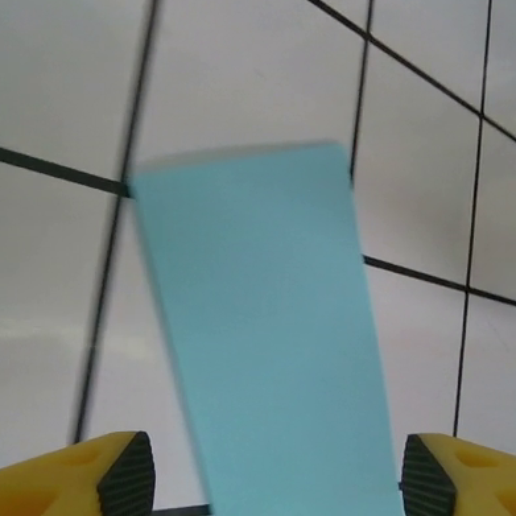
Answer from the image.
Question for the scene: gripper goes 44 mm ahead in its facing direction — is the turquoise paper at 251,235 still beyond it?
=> Yes.
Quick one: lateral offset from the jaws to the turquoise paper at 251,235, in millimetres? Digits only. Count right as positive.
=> -9
